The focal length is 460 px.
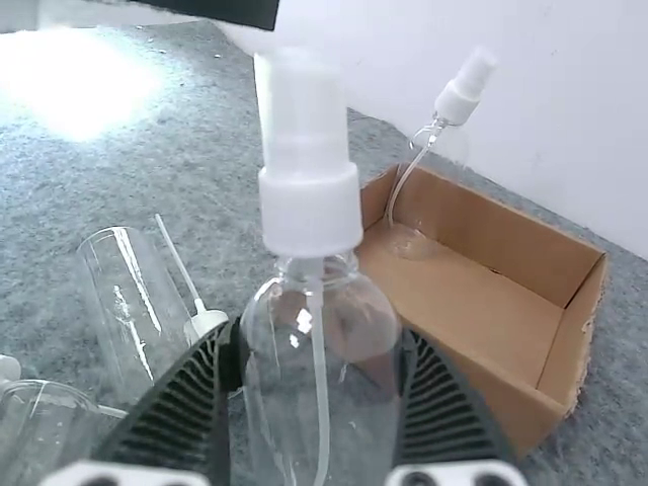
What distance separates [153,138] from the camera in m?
0.426

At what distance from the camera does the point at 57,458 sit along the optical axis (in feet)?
0.614

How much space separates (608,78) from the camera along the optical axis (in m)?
0.415

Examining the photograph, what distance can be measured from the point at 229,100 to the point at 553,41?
0.340 meters

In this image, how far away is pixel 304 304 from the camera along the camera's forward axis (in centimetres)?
10.5

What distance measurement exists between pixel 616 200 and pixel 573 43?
15.7cm

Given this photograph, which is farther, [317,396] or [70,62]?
[70,62]

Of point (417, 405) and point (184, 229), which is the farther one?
point (184, 229)

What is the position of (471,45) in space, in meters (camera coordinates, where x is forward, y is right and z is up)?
(0.481, 0.144, 0.209)

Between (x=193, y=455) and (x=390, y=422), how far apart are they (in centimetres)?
5.4

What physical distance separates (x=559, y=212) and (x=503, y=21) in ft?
0.664

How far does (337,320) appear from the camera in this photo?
10.7 centimetres

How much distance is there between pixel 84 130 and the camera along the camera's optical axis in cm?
41.4

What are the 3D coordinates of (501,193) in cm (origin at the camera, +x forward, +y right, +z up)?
(50.4, 18.5, 5.5)

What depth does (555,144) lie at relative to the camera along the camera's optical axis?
1.524 feet

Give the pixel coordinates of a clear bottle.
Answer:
[315, 338]

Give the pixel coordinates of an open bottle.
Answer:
(133,293)

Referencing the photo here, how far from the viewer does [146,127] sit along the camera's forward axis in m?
0.439

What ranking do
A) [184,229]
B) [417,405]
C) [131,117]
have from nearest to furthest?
1. [417,405]
2. [184,229]
3. [131,117]
